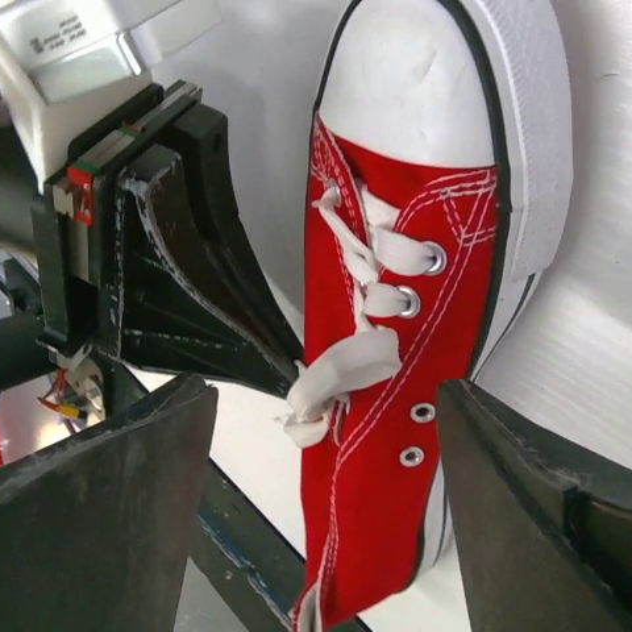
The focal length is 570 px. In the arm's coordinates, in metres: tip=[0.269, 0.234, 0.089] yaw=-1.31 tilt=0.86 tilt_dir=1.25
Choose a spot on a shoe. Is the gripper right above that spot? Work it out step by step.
Shoe: pixel (440, 144)
Where the gripper would land: (404, 338)
Error right in the picture ≈ 0.004 m
Error up in the picture ≈ 0.057 m
Picture right, in the arm's axes = (cos(yaw), sin(yaw)) = (cos(-1.31), sin(-1.31)) = (0.258, -0.966)
Picture up, in the arm's axes = (-sin(yaw), cos(yaw)) = (0.966, 0.258)
Move = error right · picture right + error up · picture up = 0.004 · (0.258, -0.966) + 0.057 · (0.966, 0.258) = (0.056, 0.011) m
New position = tip + move = (0.269, 0.234) + (0.056, 0.011) = (0.325, 0.245) m
Length of the move = √(0.056² + 0.011²) = 0.057 m
Lined up (within 0.02 m)? 0.057 ≥ 0.02, so no
